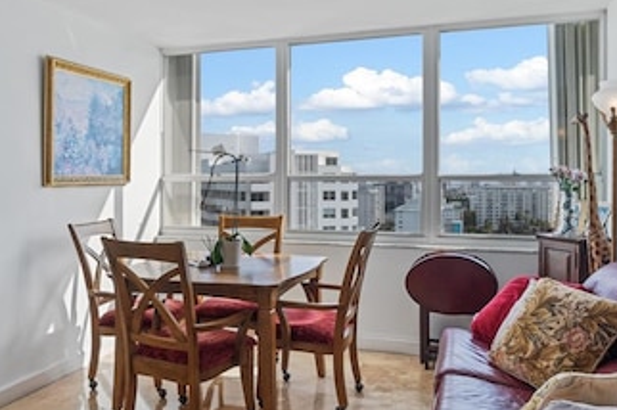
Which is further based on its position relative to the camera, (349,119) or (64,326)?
(349,119)

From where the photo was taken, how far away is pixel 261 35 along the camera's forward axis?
14.9 ft

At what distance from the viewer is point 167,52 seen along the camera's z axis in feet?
16.2

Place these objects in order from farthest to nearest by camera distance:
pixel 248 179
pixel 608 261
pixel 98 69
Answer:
pixel 248 179
pixel 98 69
pixel 608 261

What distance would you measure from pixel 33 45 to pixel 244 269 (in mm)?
1821

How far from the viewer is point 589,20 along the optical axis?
406 centimetres

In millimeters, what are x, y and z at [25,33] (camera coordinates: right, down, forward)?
(-1644, -997, 3413)

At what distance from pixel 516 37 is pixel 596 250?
5.44ft

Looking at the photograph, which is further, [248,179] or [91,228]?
[248,179]

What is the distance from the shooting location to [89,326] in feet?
13.5

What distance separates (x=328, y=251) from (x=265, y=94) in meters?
1.35

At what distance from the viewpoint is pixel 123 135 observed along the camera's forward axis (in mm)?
4398

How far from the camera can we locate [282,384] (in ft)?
12.0

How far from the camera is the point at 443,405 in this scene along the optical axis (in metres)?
2.17

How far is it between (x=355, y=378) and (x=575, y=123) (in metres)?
2.20

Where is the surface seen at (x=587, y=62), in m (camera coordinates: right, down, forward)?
(1.82, -0.95, 4.10)

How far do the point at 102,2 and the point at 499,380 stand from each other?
3.03 meters

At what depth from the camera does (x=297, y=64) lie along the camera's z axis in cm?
474

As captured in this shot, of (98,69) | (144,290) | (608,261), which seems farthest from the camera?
(98,69)

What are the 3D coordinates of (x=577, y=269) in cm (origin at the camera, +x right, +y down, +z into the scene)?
(141, 33, 335)

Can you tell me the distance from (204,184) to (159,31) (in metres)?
1.28

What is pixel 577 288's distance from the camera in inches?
104
